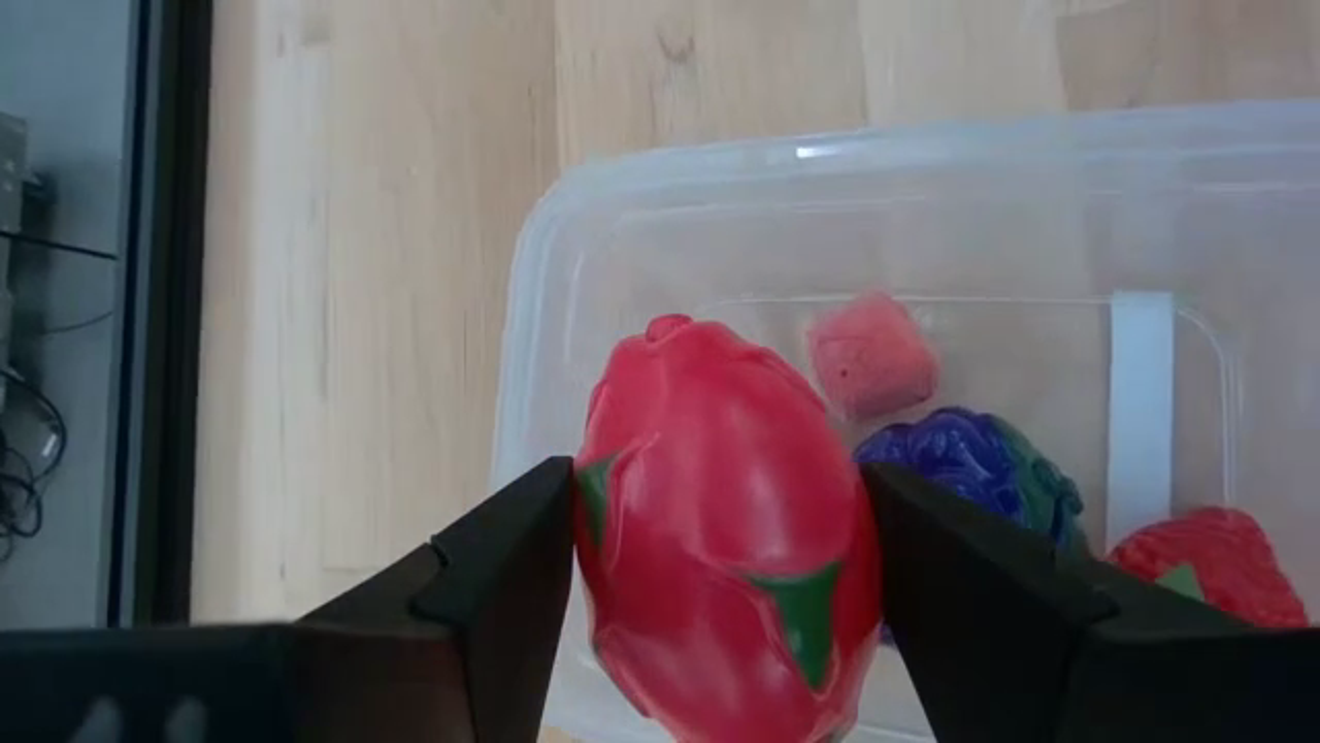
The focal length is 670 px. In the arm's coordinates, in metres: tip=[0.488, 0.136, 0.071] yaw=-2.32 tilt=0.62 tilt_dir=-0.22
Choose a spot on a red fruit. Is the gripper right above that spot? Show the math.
Red fruit: pixel (722, 558)
Spot straight below the gripper: (727, 494)
Error right in the picture: about 0.005 m
Error up in the picture: about -0.007 m
Picture right, in the arm's axes = (cos(yaw), sin(yaw)) = (cos(-2.32), sin(-2.32)) = (-0.681, -0.732)
Picture up, in the arm's axes = (-sin(yaw), cos(yaw)) = (0.732, -0.681)
Move = error right * picture right + error up * picture up = 0.005 * (-0.681, -0.732) + (-0.007) * (0.732, -0.681) = (-0.009, 0.001) m
Goal = tip + move = (0.488, 0.136) + (-0.009, 0.001) = (0.479, 0.137) m
Length of the move = sqrt((-0.009)^2 + 0.001^2) = 0.009 m
Lined up (within 0.02 m)? 0.009 < 0.02, so yes
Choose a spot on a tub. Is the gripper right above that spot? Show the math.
Tub: pixel (621, 230)
Spot straight below the gripper: (727, 494)
Error right in the picture: about -0.043 m
Error up in the picture: about 0.073 m
Picture right, in the arm's axes = (cos(yaw), sin(yaw)) = (cos(-2.32), sin(-2.32)) = (-0.681, -0.732)
Picture up, in the arm's axes = (-sin(yaw), cos(yaw)) = (0.732, -0.681)
Move = error right * picture right + error up * picture up = -0.043 * (-0.681, -0.732) + 0.073 * (0.732, -0.681) = (0.083, -0.018) m
Goal = tip + move = (0.488, 0.136) + (0.083, -0.018) = (0.571, 0.118) m
Length of the move = sqrt(0.083^2 + (-0.018)^2) = 0.085 m
Lined up (within 0.02 m)? 0.085 >= 0.02, so no
